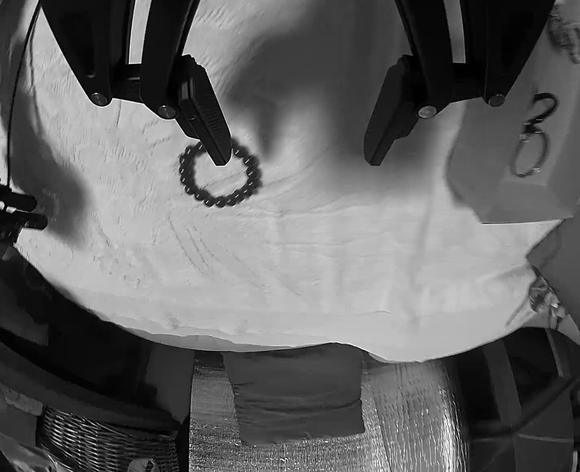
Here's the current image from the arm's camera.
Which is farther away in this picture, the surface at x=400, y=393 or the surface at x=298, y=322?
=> the surface at x=400, y=393
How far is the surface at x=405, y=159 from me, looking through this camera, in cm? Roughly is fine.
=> 17 centimeters
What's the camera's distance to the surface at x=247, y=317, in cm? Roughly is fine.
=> 37 centimeters
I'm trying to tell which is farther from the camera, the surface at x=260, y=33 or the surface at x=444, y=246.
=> the surface at x=444, y=246
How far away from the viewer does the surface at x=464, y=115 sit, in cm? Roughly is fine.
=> 14 centimeters
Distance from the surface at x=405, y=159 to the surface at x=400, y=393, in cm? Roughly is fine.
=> 90 centimeters
